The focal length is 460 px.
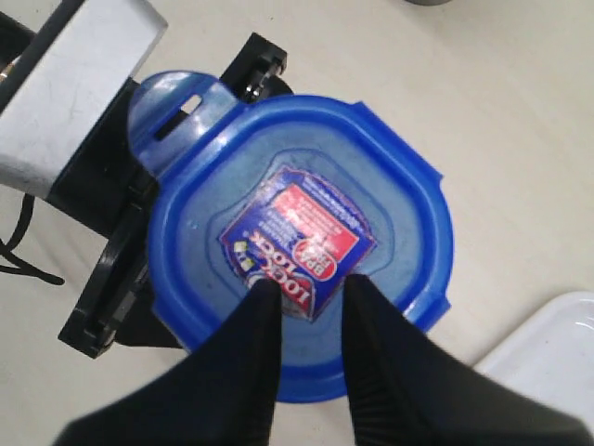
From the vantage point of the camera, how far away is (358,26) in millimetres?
351

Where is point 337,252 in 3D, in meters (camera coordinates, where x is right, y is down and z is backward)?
(0.011, 0.012, -0.120)

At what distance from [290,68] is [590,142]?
0.21 meters

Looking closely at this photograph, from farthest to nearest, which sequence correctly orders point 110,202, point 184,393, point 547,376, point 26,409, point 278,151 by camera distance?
1. point 26,409
2. point 547,376
3. point 110,202
4. point 278,151
5. point 184,393

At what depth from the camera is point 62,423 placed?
0.30m

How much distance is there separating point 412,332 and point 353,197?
4.7cm

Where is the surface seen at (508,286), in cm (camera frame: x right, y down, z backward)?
(13.3, 5.1, -28.9)

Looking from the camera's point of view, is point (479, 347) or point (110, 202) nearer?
point (110, 202)

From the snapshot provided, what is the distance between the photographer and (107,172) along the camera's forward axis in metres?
0.15

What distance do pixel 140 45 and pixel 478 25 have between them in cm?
28.4

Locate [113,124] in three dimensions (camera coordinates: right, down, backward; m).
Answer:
(-0.059, -0.026, -0.149)

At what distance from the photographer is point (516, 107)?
0.32 metres

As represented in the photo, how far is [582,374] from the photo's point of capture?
10.66 inches

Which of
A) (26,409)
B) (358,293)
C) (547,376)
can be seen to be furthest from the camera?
(26,409)

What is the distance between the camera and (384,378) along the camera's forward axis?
7.2 cm

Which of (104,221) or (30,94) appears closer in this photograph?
(30,94)

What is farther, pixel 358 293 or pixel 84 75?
pixel 84 75

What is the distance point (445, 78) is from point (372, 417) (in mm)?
295

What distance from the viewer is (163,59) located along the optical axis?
0.36 m

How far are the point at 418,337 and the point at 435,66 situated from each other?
29.1 cm

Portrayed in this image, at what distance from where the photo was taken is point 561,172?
30.4 centimetres

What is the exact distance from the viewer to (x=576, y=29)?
32.9 cm

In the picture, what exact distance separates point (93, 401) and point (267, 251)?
251 millimetres
